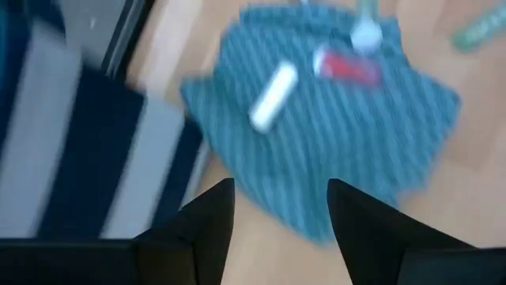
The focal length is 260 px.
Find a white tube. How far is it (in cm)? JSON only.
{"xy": [273, 96], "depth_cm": 30.6}
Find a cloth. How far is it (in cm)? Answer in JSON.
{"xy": [332, 134], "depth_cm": 29.3}
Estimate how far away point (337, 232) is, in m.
0.095
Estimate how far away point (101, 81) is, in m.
0.150
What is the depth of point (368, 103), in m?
0.265
